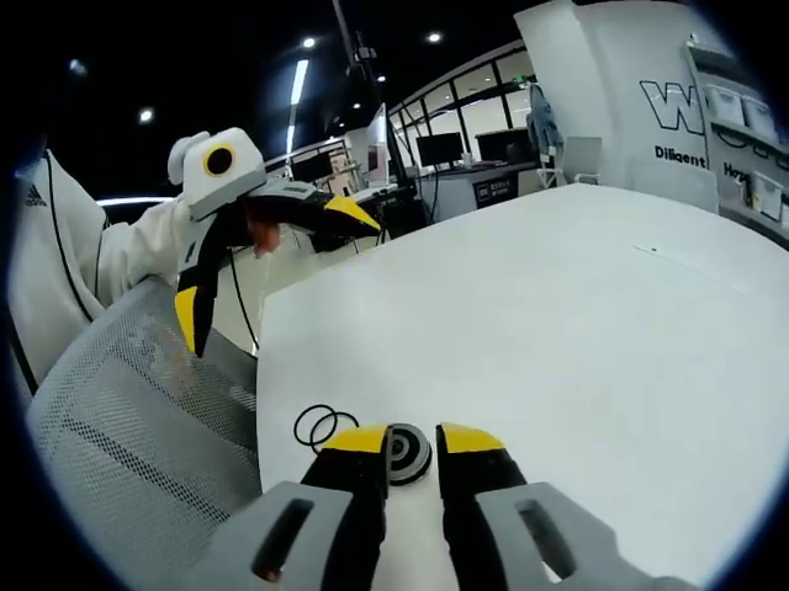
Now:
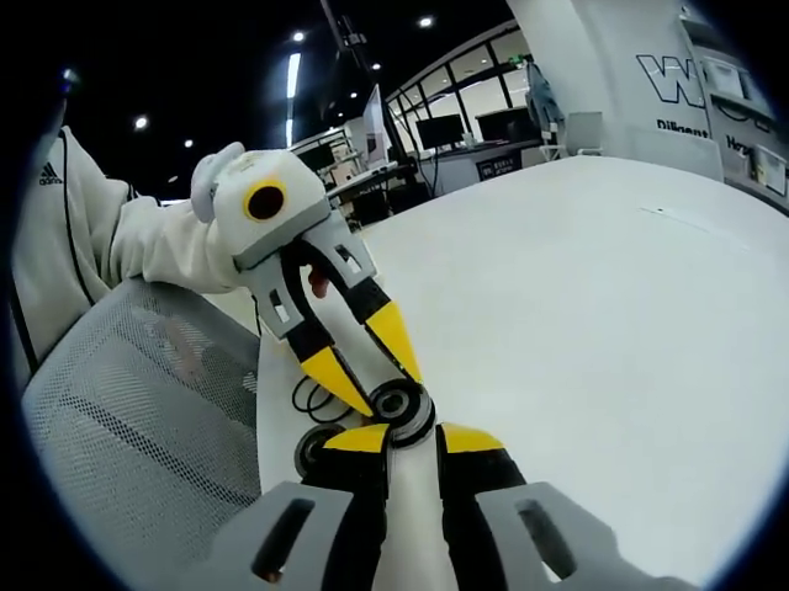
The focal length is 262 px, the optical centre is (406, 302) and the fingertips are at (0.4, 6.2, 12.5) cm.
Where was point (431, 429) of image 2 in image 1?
[430, 464]
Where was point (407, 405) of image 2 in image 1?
[408, 449]
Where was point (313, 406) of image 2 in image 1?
[316, 440]
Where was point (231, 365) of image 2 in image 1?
[228, 388]
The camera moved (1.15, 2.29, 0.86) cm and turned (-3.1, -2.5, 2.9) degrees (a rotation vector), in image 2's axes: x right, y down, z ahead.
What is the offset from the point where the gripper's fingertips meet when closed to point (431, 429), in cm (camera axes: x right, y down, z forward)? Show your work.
In image 1: (430, 464)
Lens distortion: too large to triangulate
Estimated depth ≈ 13.7 cm
Right of the camera ≈ 1.4 cm
Down from the camera ≈ 7.3 cm
Offset = (right, down, depth) - fingertips = (1.4, 7.3, 13.7) - (0.4, 6.2, 12.5) = (1.0, 1.1, 1.2) cm
Would closing now pinch that exact spot? maybe
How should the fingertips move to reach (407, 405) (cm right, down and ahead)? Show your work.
In image 1: (408, 449)
Lens distortion: too large to triangulate
Estimated depth ≈ 13.6 cm
Right of the camera ≈ 0.1 cm
Down from the camera ≈ 5.6 cm
Offset = (right, down, depth) - fingertips = (0.1, 5.6, 13.6) - (0.4, 6.2, 12.5) = (-0.3, -0.6, 1.1) cm
Would closing now pinch that exact spot? maybe
